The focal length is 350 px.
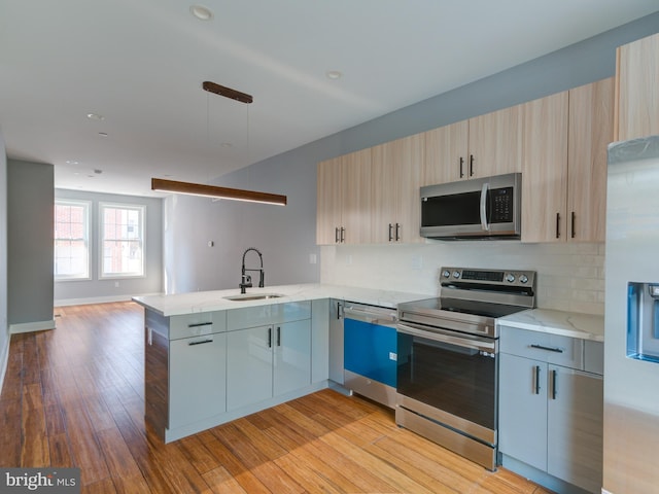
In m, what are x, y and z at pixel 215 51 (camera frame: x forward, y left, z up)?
(2.41, 0.79, 1.35)

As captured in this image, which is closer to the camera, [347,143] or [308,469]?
[308,469]

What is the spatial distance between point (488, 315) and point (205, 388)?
2.01 meters

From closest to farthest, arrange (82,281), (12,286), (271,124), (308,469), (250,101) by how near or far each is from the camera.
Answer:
(308,469), (250,101), (271,124), (12,286), (82,281)

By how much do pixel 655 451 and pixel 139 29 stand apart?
340cm

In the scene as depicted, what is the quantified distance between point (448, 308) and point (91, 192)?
885cm

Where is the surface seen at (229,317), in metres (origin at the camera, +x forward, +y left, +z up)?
(2.62, 0.76, -0.53)

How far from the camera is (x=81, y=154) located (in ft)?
16.6

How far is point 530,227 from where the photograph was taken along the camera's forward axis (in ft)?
7.23

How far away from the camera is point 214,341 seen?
8.36 feet

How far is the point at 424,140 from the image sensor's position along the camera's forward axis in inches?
111

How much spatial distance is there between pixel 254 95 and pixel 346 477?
3004 millimetres

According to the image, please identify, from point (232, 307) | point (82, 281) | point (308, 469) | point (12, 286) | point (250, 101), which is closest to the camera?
point (308, 469)

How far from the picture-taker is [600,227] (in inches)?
75.9

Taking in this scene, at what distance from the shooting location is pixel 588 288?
2.22 m

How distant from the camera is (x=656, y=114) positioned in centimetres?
148

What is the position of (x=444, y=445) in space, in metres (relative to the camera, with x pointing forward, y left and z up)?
(2.33, -0.77, -1.33)

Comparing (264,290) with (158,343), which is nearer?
(158,343)

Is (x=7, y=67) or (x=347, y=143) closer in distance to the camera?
(x=7, y=67)

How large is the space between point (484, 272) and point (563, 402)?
1061mm

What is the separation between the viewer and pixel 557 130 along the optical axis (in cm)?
210

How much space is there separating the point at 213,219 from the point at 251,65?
15.3 ft

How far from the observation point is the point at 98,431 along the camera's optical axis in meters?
2.55
